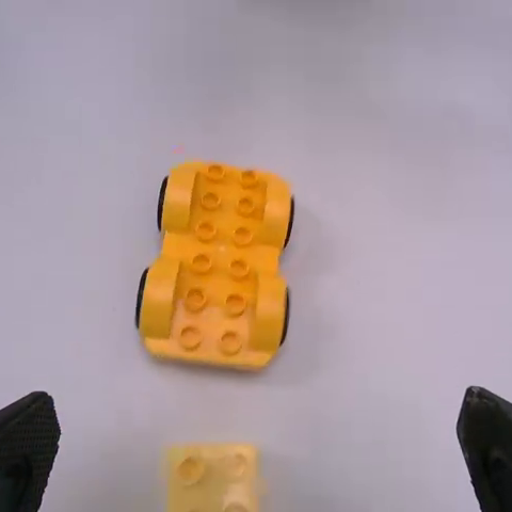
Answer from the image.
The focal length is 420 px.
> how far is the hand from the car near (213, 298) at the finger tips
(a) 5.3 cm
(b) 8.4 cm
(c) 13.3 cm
(b)
